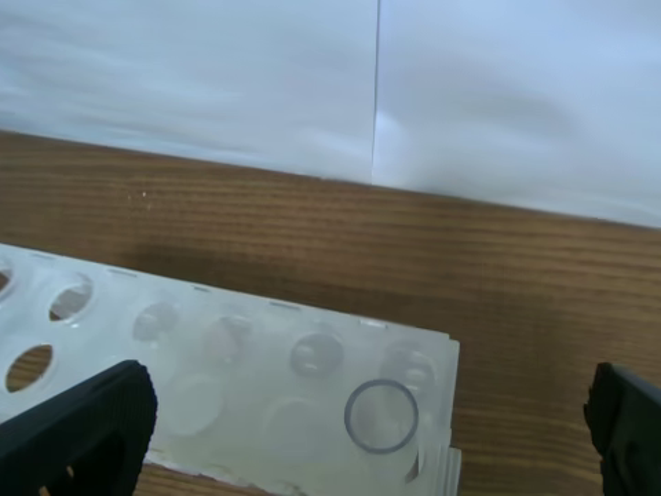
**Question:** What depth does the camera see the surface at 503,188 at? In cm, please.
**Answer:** 28.3 cm, roughly.

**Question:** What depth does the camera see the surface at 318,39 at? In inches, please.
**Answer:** 9.1 in or so.

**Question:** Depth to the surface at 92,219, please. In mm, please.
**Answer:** Maybe 305 mm.

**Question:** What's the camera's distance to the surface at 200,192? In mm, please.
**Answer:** It's roughly 314 mm from the lens.

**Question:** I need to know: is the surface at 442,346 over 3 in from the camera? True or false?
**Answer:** True.

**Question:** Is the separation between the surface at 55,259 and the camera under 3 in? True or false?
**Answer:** False.

